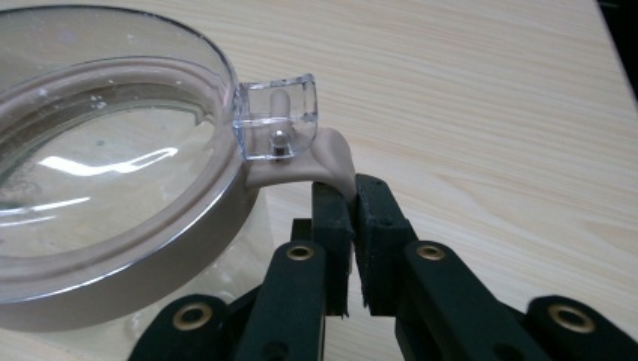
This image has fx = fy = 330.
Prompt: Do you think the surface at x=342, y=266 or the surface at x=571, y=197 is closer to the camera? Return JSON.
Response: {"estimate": "surface at x=342, y=266"}

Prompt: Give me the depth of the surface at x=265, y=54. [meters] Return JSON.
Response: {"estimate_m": 0.269}

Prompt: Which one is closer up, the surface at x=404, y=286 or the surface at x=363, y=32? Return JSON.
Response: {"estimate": "surface at x=404, y=286"}

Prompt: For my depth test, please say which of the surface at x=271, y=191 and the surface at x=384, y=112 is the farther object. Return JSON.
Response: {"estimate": "surface at x=384, y=112"}

